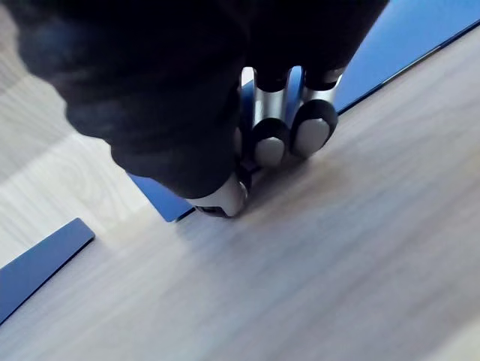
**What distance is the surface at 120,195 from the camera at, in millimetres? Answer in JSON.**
{"value_mm": 354}

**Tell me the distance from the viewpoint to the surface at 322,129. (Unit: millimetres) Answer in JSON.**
{"value_mm": 109}

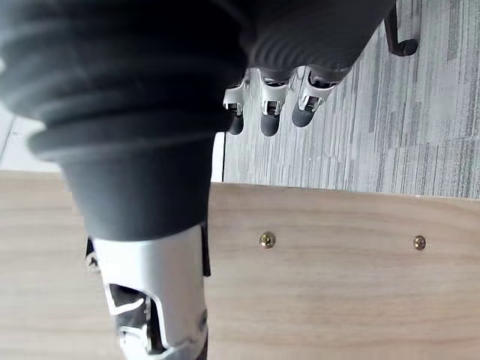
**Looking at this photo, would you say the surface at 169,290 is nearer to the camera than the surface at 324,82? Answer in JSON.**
{"value": true}

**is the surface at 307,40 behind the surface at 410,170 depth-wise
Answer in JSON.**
{"value": false}

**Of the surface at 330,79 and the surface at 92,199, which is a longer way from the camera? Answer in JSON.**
{"value": "surface at 330,79"}

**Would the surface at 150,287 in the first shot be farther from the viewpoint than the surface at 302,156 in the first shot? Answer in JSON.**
{"value": false}

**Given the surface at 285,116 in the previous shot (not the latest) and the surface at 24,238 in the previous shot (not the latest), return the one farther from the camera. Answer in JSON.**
{"value": "surface at 24,238 in the previous shot (not the latest)"}

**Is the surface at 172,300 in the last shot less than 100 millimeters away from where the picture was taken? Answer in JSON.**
{"value": true}

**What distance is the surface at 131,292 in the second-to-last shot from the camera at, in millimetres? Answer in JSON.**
{"value_mm": 102}

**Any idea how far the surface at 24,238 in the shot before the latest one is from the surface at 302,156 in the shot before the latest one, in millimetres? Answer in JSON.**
{"value_mm": 431}

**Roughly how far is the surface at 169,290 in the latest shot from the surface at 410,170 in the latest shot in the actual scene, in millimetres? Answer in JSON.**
{"value_mm": 986}

